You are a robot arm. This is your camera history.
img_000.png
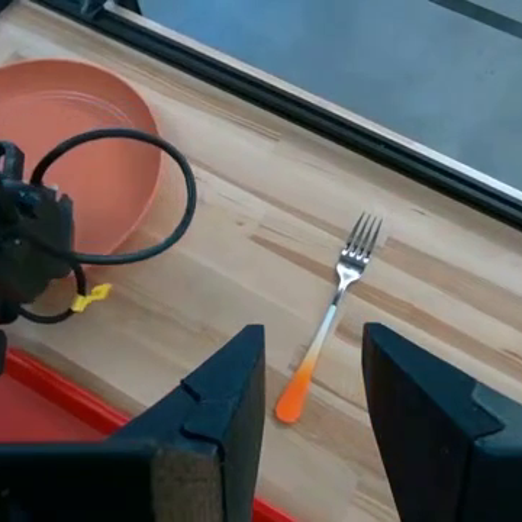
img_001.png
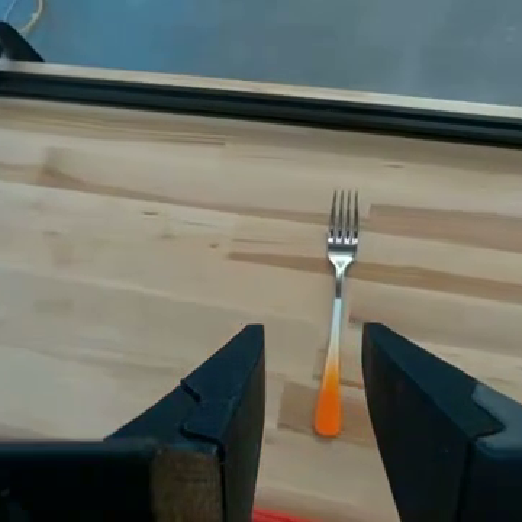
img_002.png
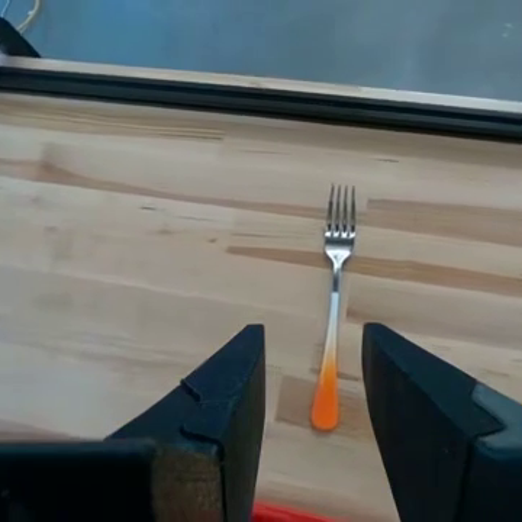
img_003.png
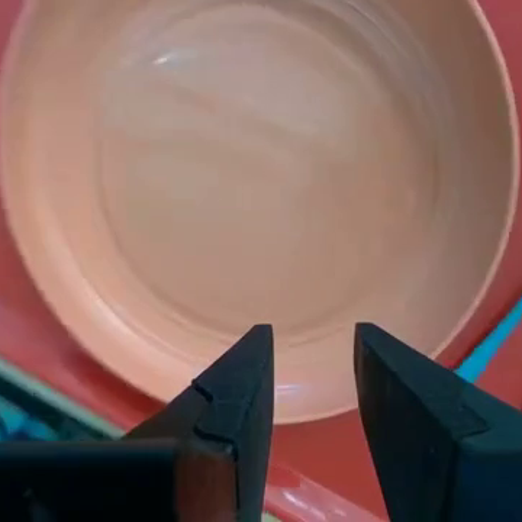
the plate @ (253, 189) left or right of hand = Left
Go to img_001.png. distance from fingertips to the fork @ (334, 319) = 30 cm
